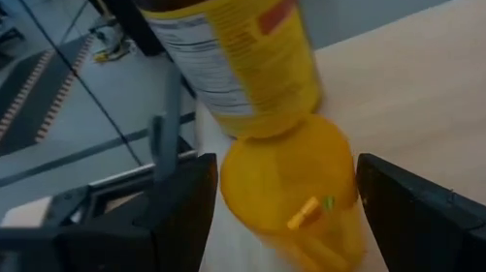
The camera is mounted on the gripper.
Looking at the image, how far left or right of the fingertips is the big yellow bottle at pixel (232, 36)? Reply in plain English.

Something like 0.9 inches left.

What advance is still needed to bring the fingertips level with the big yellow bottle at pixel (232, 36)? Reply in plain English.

Approx. 1.6 inches.

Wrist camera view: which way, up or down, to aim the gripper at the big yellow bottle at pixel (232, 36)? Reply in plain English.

It has to go up to point at the big yellow bottle at pixel (232, 36).

